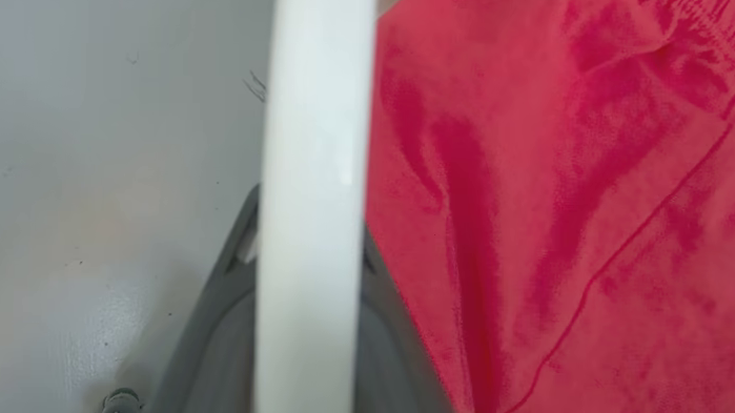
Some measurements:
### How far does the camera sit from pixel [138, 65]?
32.3 cm

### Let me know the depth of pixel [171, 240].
34.9 cm

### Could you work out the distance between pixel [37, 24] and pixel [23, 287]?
17.8 cm

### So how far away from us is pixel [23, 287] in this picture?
32.0 cm

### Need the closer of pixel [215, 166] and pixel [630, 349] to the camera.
Pixel [630, 349]

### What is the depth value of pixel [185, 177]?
34.5 cm

